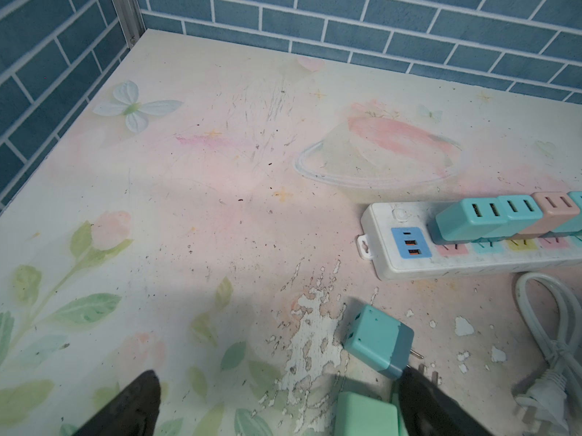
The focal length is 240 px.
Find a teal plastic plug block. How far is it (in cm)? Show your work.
Pixel: (379, 338)
Opposite edges: (368, 365), (393, 317)
Apparent span = √((393 − 368)² + (365 − 317)²) = 54 px
Real span ≈ 4.4 cm
Depth = focal length × real span / apparent span = 240 × 4.4 / 54 = 19.6 cm
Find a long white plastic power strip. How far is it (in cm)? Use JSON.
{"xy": [505, 256], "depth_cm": 25.8}
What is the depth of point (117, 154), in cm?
32.0
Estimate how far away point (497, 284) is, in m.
0.277
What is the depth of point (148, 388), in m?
0.085
